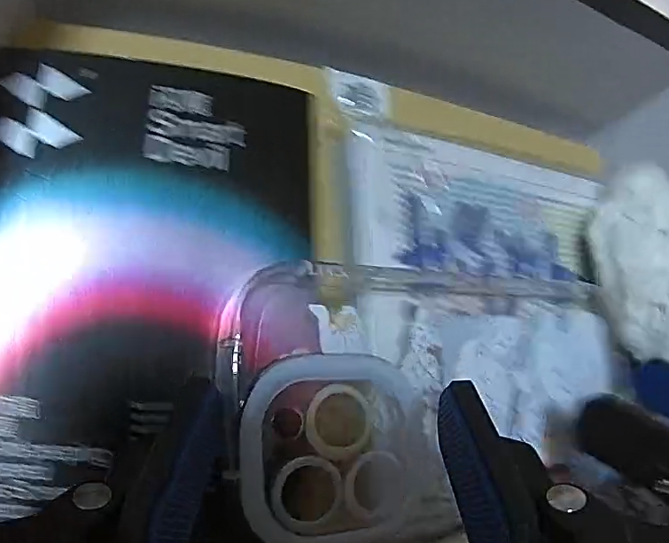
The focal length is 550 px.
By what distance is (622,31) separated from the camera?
7.47 inches

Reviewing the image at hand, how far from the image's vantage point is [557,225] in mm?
208

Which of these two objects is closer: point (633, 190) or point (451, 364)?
point (451, 364)

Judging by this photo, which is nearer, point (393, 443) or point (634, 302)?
point (393, 443)

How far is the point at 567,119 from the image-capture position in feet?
0.837

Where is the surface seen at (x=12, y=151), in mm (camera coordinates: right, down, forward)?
(-84, -31, 122)

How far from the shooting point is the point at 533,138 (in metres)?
0.241

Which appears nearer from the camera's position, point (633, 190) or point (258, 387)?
point (258, 387)

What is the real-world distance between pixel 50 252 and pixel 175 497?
72 mm

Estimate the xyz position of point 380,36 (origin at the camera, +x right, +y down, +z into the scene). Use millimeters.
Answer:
(18, -89, 194)

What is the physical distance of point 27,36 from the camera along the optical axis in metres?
0.151

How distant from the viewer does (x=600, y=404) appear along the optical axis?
0.140m

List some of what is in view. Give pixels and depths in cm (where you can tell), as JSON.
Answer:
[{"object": "black packet", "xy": [117, 209], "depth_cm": 13.1}, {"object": "clear phone case", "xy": [330, 457]}]

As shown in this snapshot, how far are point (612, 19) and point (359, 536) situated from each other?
8.16 inches

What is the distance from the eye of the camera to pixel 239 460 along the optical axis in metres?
0.120

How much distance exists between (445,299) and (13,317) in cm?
11.8

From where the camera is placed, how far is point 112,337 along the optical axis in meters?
0.124

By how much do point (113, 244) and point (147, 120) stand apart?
0.037 metres
